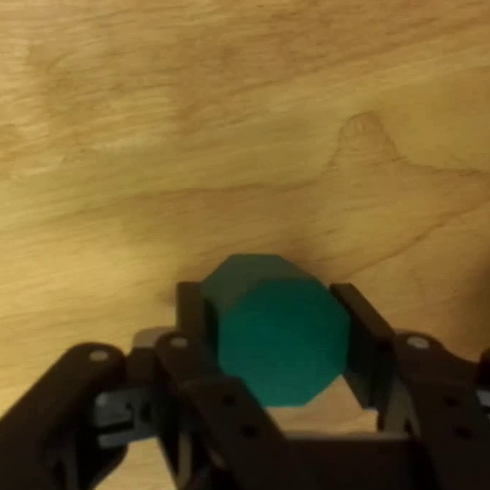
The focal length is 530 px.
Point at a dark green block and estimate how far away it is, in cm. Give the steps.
Location: (281, 342)
Edge pixels: (221, 264), (325, 389)
Span in pixels = √((325 − 221)² + (389 − 264)²) = 163 px
Physical span ≈ 5.0 cm
Depth = focal length × physical span ÷ span in pixels = 530 × 5.0 ÷ 163 = 16.3 cm
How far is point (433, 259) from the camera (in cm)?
18.6
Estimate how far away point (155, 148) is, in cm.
17.0
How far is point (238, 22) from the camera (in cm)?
16.4
